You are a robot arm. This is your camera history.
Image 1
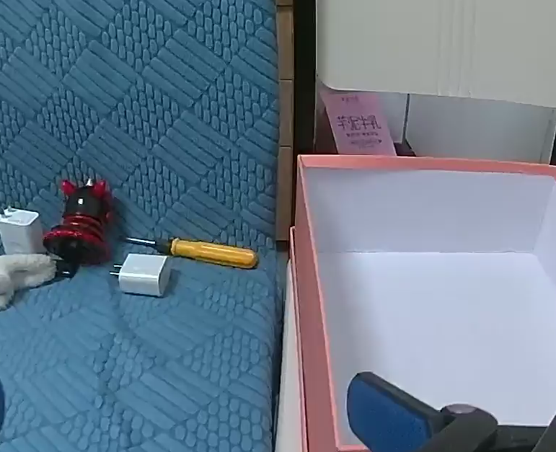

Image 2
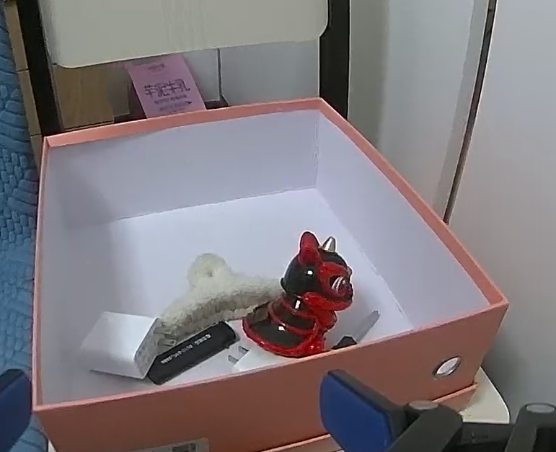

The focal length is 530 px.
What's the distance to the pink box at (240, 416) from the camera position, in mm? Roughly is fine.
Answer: 308 mm.
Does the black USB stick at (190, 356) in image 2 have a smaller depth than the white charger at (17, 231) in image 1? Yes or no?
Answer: Yes.
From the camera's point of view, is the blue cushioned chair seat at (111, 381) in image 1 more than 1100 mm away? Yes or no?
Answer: No.
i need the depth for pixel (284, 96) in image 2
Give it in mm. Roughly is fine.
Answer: 1074 mm.
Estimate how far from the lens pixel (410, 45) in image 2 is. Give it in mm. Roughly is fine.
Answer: 564 mm.
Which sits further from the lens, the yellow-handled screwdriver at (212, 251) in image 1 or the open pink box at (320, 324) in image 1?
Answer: The yellow-handled screwdriver.
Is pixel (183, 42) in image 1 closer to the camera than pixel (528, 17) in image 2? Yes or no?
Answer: No.
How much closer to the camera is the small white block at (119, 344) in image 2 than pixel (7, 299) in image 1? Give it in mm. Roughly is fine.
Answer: 97 mm.
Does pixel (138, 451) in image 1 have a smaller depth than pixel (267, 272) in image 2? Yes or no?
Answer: Yes.
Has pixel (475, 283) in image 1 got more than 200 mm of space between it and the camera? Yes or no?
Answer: Yes.
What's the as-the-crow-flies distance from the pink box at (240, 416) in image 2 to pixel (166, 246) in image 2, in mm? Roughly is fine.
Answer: 286 mm.
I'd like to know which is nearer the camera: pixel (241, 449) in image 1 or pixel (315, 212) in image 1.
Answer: Pixel (241, 449) in image 1.
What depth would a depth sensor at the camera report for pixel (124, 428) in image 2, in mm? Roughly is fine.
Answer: 280 mm.
